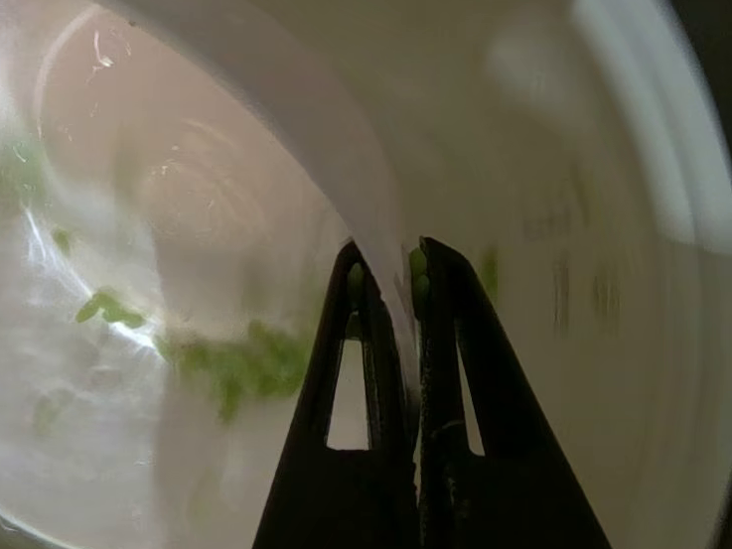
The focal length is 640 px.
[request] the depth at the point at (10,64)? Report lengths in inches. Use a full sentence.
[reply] The z-distance from the camera to the point at (10,64) is 5.8 inches.
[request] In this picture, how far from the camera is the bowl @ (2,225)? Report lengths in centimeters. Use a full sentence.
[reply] The bowl @ (2,225) sits 16.8 centimeters from the camera.
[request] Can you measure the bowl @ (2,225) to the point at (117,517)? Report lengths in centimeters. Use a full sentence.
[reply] Measured point to point, the bowl @ (2,225) and the point at (117,517) are 8.6 centimeters apart.
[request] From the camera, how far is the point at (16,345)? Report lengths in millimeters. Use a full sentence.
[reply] From the viewpoint of this photo, the point at (16,345) is 175 millimeters away.
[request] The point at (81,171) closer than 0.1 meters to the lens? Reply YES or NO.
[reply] NO.
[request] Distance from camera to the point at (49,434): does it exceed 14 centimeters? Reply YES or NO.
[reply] YES.
